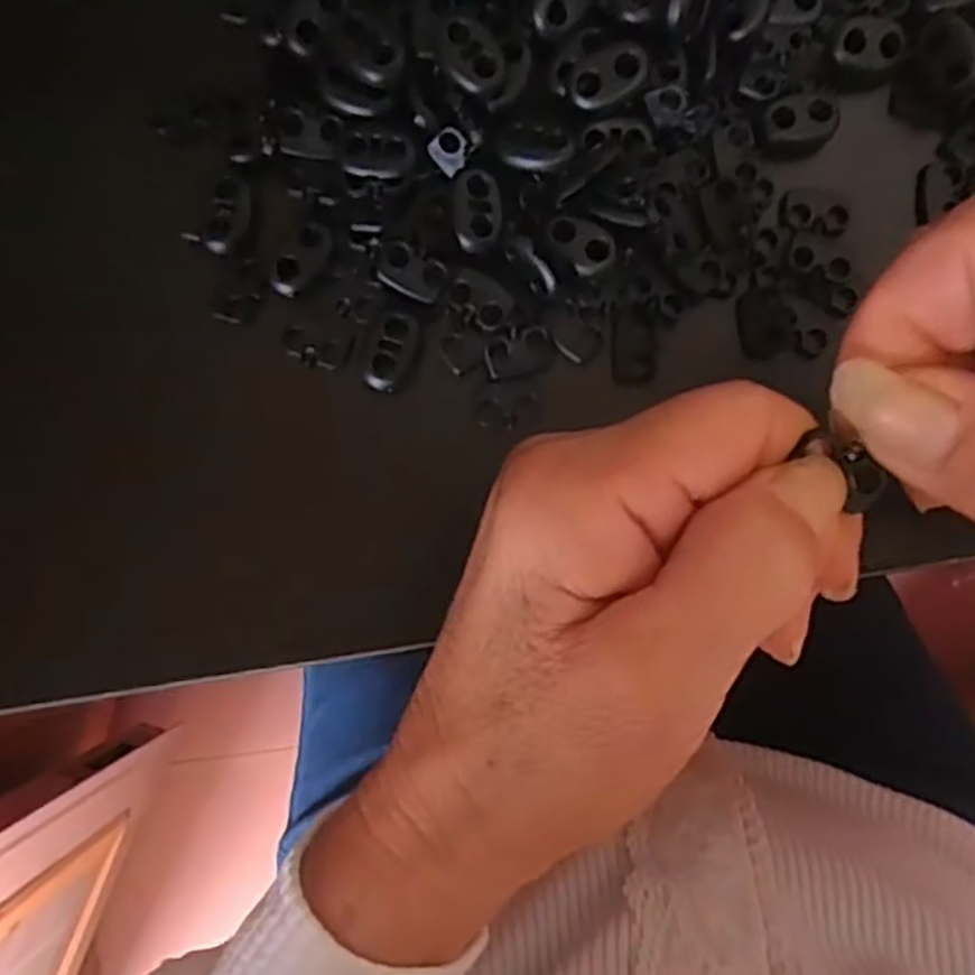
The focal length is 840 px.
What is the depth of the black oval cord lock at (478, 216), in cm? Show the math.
Edge pixels: (478, 168), (478, 254)
Physical size ≈ 2.2 cm
Size in the image = 254 − 168 = 86 px
Depth = focal length × physical size / size in the image = 840 × 2.2 / 86 = 21.5 cm
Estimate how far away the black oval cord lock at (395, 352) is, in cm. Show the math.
Edge pixels: (401, 312), (381, 392)
Physical size ≈ 2.2 cm
Size in the image = √((401 − 381)² + (392 − 312)²) = 82 px
Depth = focal length × physical size / size in the image = 840 × 2.2 / 82 = 22.5 cm
